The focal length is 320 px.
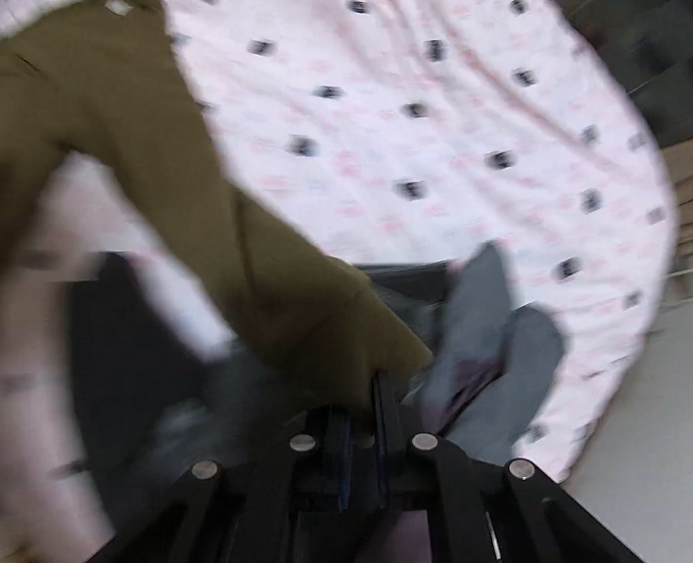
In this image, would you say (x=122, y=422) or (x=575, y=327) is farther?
(x=575, y=327)

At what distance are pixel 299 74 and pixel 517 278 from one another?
0.39 meters

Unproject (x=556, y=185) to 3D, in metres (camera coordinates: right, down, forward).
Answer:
(0.304, -0.145, 0.376)

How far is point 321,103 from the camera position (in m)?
0.35

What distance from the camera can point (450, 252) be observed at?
1.176ft

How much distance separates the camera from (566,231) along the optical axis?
385 mm

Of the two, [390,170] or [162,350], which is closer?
[162,350]

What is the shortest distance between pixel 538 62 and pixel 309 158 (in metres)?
0.39

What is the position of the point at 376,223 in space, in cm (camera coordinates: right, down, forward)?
(3.2, -6.3, 34.0)

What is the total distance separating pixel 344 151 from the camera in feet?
1.13

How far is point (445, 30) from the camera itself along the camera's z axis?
0.32m

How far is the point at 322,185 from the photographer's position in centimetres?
32.8

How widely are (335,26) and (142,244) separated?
37.7 cm

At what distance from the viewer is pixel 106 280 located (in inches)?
9.75

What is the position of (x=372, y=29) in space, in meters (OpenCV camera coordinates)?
(0.030, -0.356, 0.342)

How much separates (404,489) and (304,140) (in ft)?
1.13

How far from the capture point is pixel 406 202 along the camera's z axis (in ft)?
1.17

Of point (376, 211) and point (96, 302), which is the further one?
point (376, 211)

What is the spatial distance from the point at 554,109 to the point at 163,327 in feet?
1.87

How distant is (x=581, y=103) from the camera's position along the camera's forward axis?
335 millimetres

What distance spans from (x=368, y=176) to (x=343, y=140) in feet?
0.18
